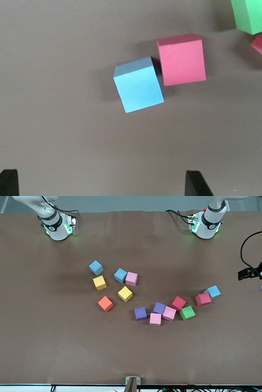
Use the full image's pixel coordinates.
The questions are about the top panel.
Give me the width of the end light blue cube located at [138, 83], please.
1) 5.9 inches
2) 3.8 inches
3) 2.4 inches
3) 2.4 inches
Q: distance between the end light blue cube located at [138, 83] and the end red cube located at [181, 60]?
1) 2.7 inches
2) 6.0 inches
1) 2.7 inches
